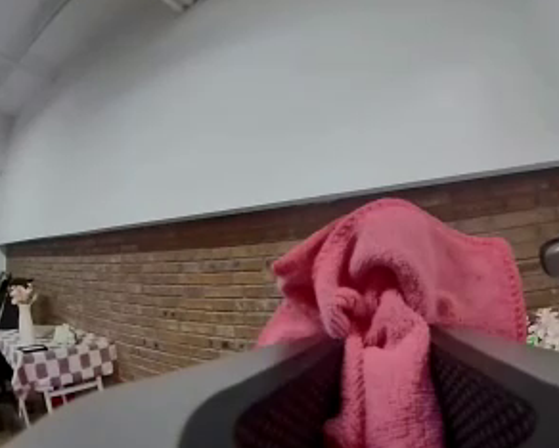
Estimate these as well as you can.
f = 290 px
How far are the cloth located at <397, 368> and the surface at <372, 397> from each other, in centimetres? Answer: 1.6 centimeters.
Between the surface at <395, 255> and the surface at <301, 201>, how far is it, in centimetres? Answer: 97.2 centimeters.
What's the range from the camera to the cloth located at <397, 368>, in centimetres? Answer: 9.9 centimeters.
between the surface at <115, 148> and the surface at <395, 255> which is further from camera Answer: The surface at <115, 148>.
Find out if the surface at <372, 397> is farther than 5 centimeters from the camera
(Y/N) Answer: Y.
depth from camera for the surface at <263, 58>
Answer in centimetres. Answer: 118.3 centimeters.
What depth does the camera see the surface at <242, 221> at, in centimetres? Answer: 130.7 centimeters.
